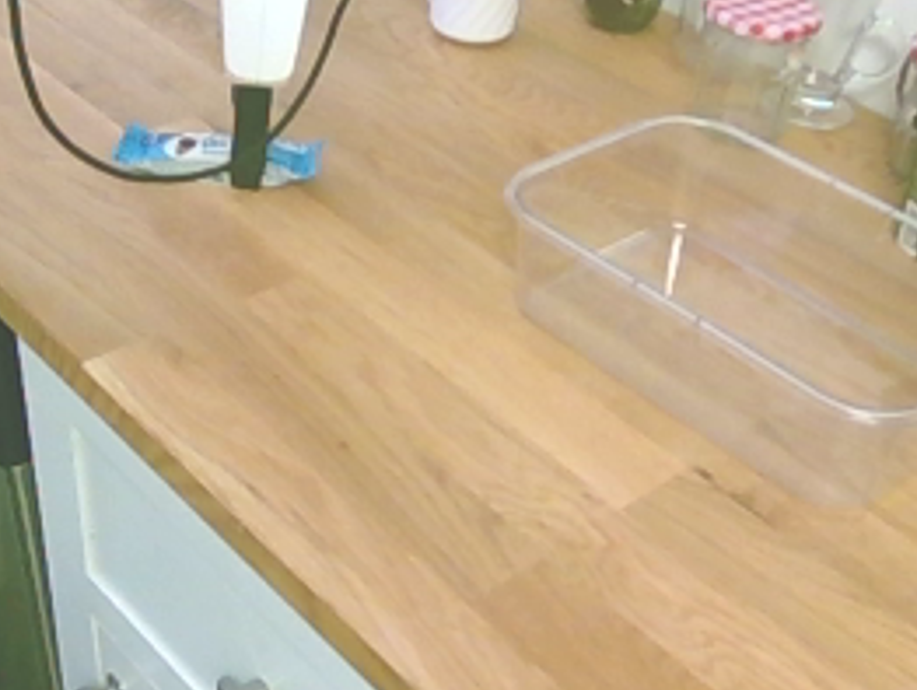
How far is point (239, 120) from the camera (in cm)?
81.5
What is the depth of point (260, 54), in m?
0.742
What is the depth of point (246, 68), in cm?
74.6
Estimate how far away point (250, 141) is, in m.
0.828
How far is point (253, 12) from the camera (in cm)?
72.9
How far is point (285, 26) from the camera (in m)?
0.736
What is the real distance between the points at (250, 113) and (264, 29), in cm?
8.5
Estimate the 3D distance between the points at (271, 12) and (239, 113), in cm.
9.5
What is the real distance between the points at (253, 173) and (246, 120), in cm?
4.1
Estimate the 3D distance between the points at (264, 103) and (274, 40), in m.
0.072
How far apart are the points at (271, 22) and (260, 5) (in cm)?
1.1
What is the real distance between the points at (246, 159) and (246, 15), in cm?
12.5
